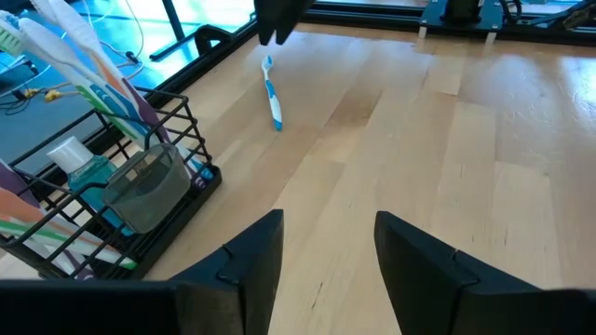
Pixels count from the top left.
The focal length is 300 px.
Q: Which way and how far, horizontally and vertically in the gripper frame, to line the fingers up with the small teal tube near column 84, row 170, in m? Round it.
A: 0.18 left; 0.02 down
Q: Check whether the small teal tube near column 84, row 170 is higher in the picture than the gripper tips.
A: yes
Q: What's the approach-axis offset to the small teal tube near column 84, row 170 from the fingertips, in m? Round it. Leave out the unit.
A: 0.12
